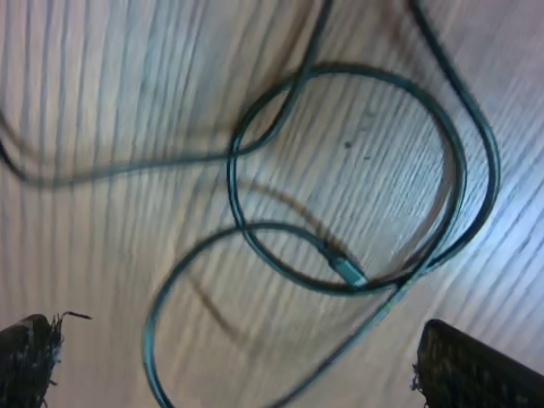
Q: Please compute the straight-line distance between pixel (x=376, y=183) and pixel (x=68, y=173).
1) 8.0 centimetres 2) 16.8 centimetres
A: 2
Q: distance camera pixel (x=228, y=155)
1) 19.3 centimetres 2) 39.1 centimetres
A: 1
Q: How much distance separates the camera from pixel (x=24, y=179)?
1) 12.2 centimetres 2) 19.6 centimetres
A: 2
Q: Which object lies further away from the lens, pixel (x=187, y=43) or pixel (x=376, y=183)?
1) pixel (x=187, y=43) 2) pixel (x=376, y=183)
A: 2
